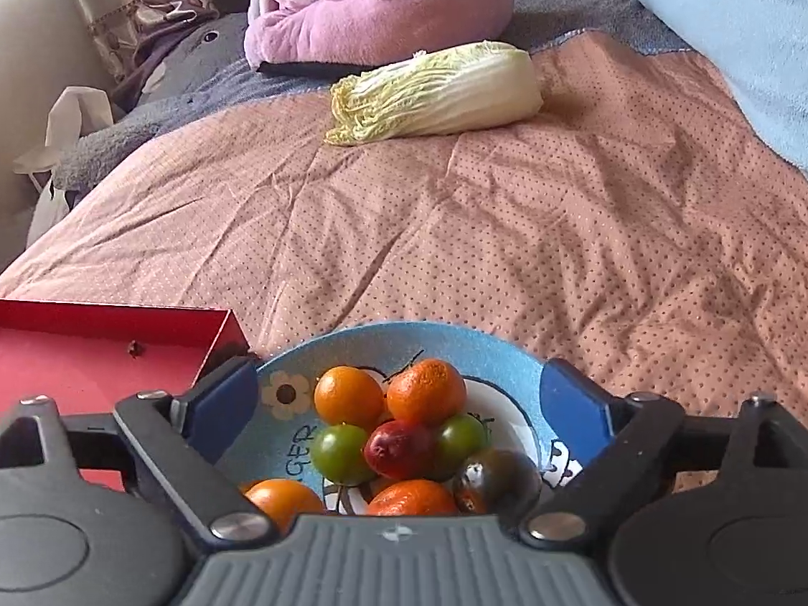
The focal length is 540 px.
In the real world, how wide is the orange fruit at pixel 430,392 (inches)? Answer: 1.5 in
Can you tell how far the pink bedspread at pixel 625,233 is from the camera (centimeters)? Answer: 32.6 cm
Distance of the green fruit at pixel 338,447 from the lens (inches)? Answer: 9.5 in
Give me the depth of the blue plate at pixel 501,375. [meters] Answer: 0.269 m
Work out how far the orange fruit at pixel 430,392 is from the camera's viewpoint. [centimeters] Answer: 24.9 cm
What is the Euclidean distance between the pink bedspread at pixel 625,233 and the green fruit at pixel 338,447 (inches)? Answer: 8.6 in
